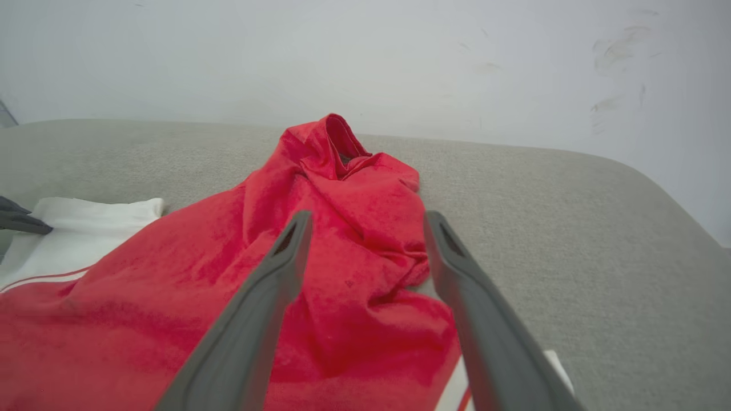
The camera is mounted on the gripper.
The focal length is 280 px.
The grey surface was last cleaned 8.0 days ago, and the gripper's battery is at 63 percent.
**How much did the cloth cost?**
The photo can't show what the cloth cost.

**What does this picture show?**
A crumpled red cloth with white parts lies on a grey surface in front of a pale wall, with two dark gripper fingers reaching in from the bottom.

**Check: the pale wall at (342, 57) nearer than 100 cm to camera? Write 1 for yes and 0 for no.**
1

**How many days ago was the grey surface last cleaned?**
The grey surface was last cleaned 8.0 days ago.

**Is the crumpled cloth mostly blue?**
No, it's mostly red.

**I'm wondering how far the spot at pixel (366, 363) is from the spot at pixel (658, 95). Measure in centimetres.**
64.6 cm

**how far the pale wall at (342, 57) from the spot at pixel (205, 136)
Measure in centimetres.**
27.9 cm

